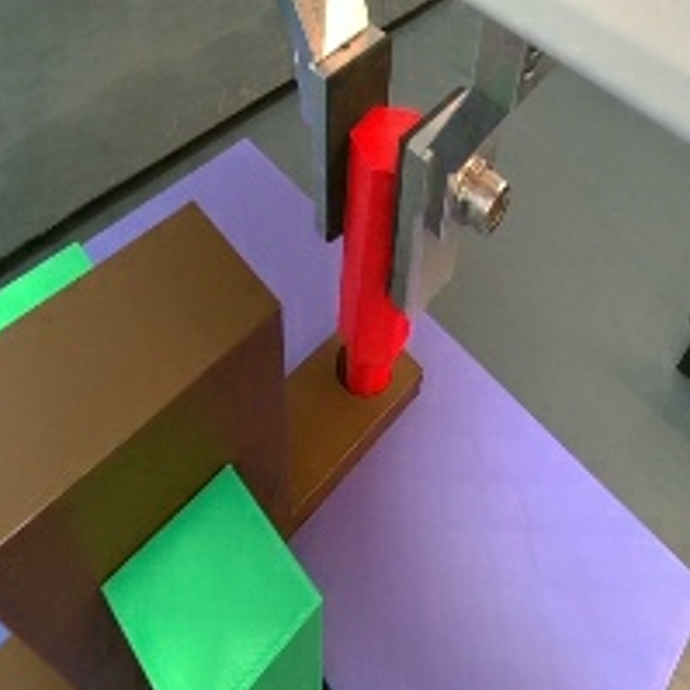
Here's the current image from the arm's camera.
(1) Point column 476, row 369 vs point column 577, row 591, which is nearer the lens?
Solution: point column 577, row 591
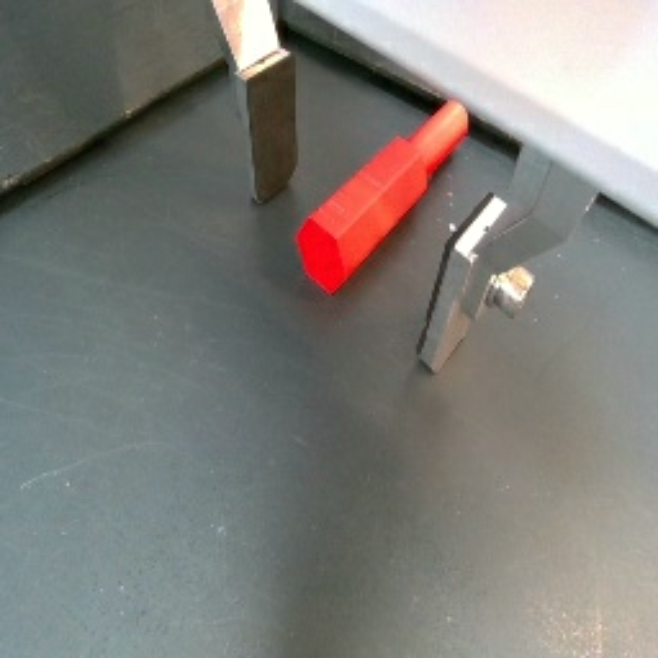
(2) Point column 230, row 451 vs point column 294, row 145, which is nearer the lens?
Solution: point column 230, row 451
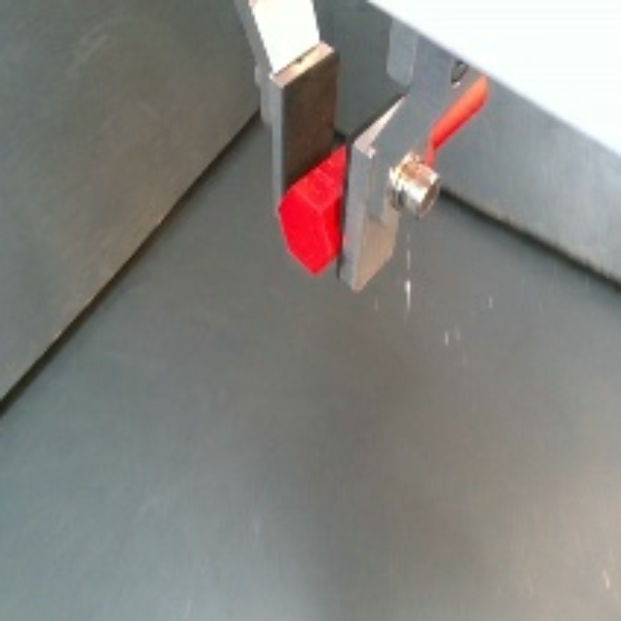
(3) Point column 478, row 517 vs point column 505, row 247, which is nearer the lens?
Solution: point column 478, row 517
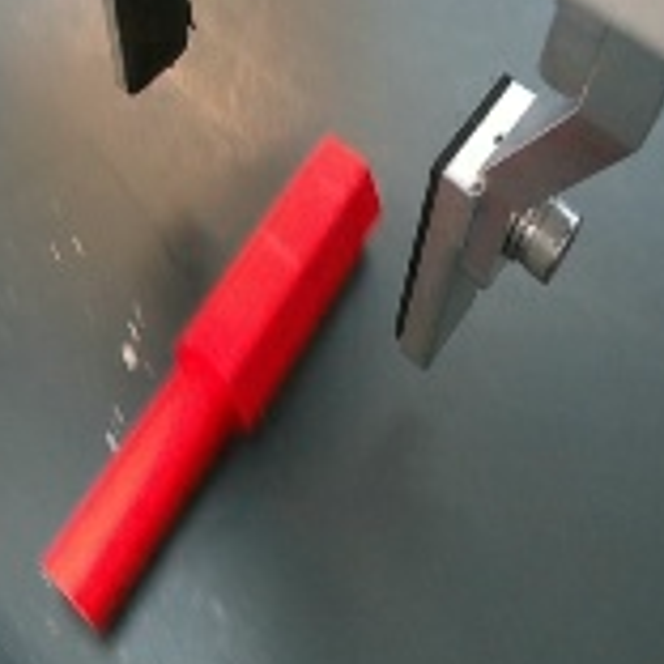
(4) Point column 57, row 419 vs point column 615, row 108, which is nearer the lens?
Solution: point column 615, row 108
